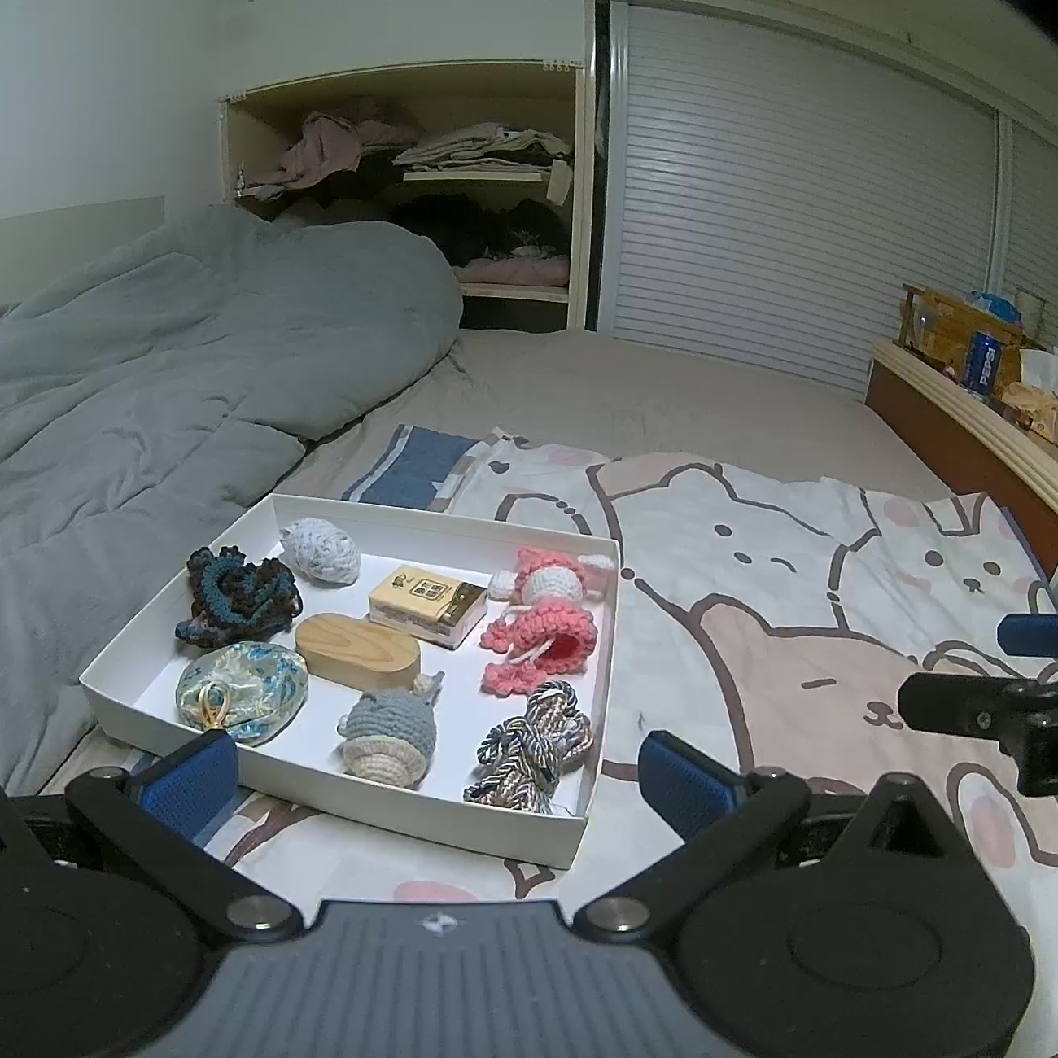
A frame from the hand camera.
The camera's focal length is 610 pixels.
After rotating the picture half a turn, is the pink-white doll at (549, 579) on the right or left of the grey crochet doll at (386, 737)? Answer: left
To switch this shot from landscape to portrait, suppose you rotate it a quarter turn to the left, counterclockwise. Would the grey crochet doll at (386, 737) then sit below or above the pink-white doll at (549, 579)? Answer: below
Moving the blue brocade pouch away from the photo's centre by pushing: which side is the pusher on, right or left? Answer: right
Which half of the photo would you search to find the blue brocade pouch, left or right? Answer: left
Taking x to grow rightward, would the offset dx = x_centre - x_object for the white crochet ball be positive or negative? Answer: positive
